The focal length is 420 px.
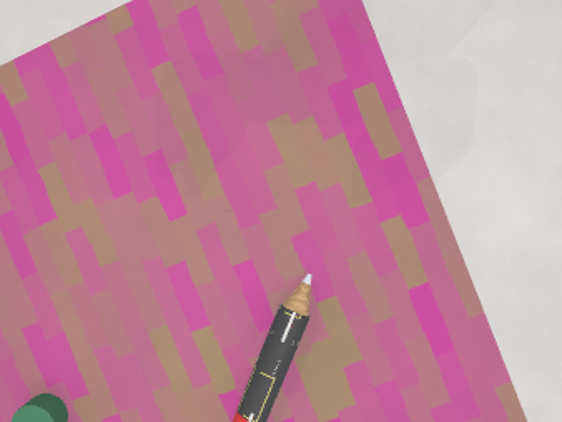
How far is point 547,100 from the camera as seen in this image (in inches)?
10.82

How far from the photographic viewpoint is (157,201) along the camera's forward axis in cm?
24.6

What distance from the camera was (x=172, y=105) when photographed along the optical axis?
0.822 feet

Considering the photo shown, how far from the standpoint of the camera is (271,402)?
23.0 centimetres

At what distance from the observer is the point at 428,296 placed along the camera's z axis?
26.0cm

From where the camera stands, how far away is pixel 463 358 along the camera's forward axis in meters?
0.260

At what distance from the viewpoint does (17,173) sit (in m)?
0.237

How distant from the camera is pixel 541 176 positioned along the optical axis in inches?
10.71

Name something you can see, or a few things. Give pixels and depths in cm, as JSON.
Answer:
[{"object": "marker", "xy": [273, 363], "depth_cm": 22.9}, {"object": "cap", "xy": [39, 421], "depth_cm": 20.9}]
